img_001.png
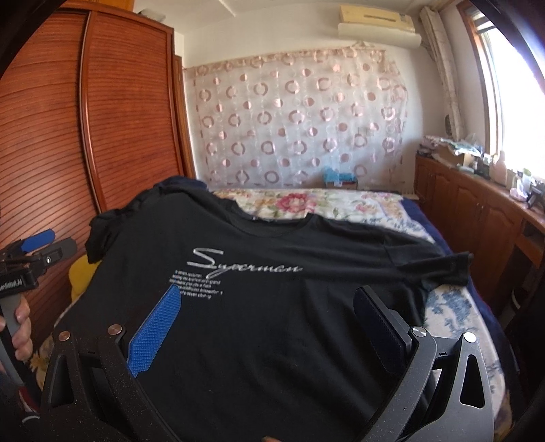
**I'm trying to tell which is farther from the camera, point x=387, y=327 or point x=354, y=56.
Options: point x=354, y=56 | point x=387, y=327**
point x=354, y=56

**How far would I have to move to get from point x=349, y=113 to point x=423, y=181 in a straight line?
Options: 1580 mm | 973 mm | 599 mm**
973 mm

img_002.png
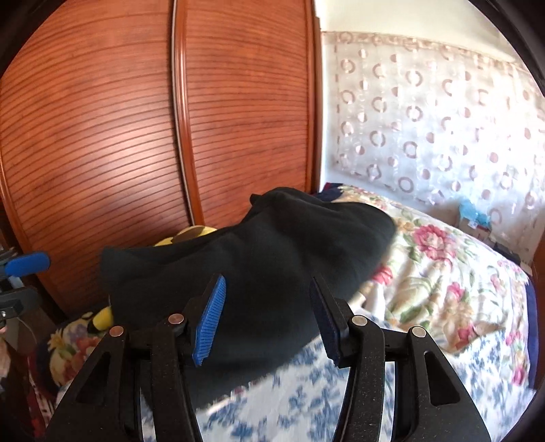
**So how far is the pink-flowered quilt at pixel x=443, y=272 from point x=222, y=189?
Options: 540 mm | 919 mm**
919 mm

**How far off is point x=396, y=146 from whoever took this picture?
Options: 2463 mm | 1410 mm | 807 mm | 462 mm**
1410 mm

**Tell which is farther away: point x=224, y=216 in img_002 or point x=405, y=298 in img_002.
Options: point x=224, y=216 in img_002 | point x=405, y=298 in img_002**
point x=224, y=216 in img_002

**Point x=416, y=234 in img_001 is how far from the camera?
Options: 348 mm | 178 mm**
348 mm

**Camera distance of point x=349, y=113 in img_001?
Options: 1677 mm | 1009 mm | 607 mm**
1677 mm

